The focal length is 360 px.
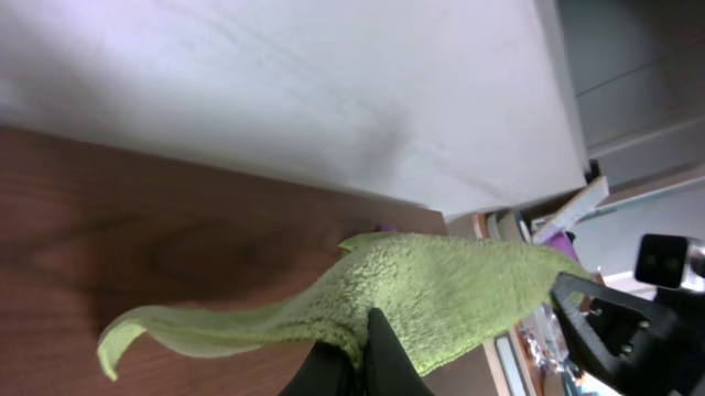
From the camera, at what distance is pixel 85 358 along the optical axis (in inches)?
10.15

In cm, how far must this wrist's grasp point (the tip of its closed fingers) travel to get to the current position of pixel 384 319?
1.4

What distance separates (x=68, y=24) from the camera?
0.793 feet

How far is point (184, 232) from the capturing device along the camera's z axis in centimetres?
35.5

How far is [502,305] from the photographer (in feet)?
0.669

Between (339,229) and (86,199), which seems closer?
(86,199)

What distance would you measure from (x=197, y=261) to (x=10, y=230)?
143 mm

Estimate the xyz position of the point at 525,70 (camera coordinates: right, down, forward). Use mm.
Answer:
(239, -179, 497)

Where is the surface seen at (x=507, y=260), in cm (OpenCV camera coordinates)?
(9.5, 3.9, 22.4)

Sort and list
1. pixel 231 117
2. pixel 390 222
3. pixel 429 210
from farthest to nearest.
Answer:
pixel 429 210 → pixel 390 222 → pixel 231 117

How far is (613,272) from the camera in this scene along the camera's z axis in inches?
82.14

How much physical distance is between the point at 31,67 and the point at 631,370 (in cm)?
47.4

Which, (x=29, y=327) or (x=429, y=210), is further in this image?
(x=429, y=210)

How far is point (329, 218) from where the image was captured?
1.851 feet

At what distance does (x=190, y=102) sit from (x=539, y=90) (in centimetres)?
50.8

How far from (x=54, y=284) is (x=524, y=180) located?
1.076 m

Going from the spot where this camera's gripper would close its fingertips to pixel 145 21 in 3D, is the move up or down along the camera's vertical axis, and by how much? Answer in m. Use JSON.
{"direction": "up", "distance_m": 0.161}

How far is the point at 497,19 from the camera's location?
14.99 inches

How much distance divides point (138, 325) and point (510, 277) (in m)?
0.282

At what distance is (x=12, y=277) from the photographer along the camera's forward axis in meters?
0.241

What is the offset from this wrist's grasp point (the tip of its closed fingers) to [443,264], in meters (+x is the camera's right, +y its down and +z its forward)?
(0.045, -0.001, 0.081)

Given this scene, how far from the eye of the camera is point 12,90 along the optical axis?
0.886 ft

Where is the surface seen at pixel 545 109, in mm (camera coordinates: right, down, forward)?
(343, -161, 640)

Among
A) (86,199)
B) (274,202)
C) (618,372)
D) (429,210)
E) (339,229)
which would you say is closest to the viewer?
(618,372)

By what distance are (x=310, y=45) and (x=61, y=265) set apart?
10.52 inches

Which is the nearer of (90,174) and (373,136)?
(90,174)

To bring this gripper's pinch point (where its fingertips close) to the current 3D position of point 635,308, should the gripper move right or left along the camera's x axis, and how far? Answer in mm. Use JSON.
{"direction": "right", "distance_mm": 195}
